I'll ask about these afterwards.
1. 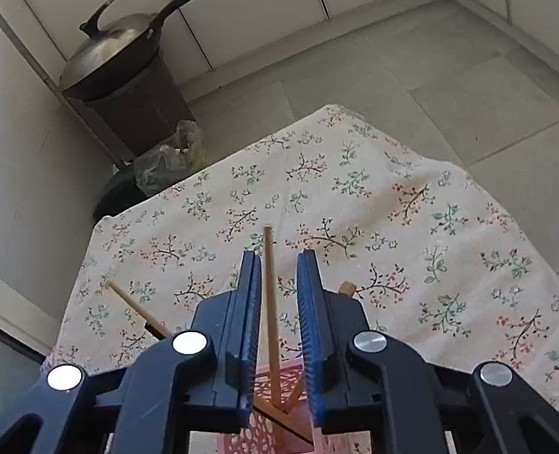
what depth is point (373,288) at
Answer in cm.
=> 40.2 cm
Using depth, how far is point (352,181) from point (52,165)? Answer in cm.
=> 77.5 cm
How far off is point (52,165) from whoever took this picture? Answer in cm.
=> 89.1 cm
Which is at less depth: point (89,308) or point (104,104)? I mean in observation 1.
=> Point (89,308)
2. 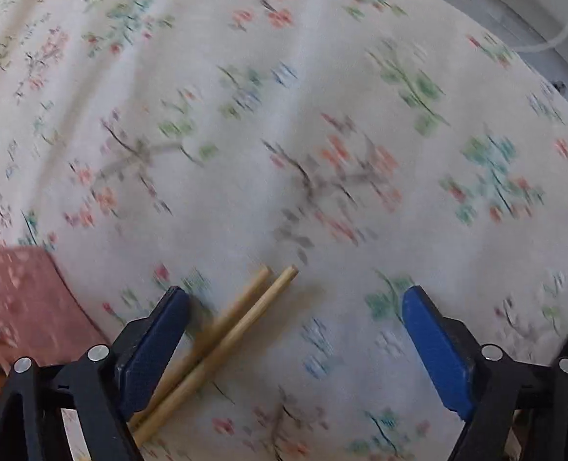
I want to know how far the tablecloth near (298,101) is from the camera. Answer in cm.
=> 11.1 cm
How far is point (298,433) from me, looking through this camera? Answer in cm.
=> 11.2 cm
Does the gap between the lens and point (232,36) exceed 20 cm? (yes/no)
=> No
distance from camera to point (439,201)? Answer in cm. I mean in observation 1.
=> 43.3 cm
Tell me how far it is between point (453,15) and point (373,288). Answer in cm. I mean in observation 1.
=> 109.1 cm
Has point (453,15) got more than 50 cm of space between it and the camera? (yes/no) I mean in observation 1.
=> Yes
